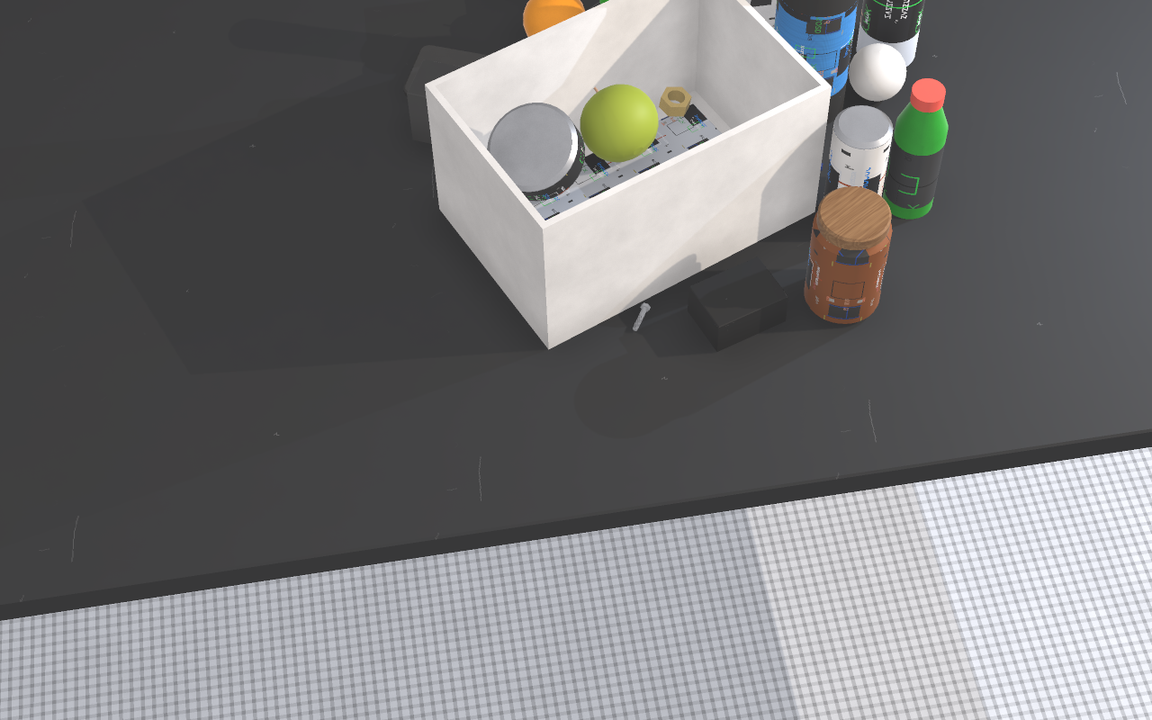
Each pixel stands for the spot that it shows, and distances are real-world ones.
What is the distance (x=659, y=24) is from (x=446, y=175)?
252 mm

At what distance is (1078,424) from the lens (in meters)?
1.626

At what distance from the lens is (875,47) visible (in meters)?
1.824

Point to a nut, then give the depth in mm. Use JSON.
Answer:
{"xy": [677, 95], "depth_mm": 1750}

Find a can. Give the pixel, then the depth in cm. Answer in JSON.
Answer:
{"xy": [538, 149], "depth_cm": 166.0}

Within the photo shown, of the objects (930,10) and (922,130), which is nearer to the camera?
(922,130)

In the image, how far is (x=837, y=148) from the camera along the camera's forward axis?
1665 mm

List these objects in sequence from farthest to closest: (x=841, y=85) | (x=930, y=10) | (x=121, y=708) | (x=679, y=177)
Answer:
(x=121, y=708) → (x=930, y=10) → (x=841, y=85) → (x=679, y=177)

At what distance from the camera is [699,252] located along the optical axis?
5.609ft

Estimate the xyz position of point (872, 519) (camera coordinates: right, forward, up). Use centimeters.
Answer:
(37.5, 234.0, -20.2)

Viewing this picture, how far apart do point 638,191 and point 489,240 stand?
17.4cm

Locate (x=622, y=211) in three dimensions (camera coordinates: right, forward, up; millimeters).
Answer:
(40, 1592, 128)

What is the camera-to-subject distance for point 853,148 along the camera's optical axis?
64.92 inches

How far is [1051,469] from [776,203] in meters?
0.832

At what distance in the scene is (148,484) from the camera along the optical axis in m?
1.606

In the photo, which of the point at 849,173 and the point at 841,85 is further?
the point at 841,85

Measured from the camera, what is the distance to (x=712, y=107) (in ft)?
6.070

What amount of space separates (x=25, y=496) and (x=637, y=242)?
576 millimetres

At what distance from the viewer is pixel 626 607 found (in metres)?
2.273
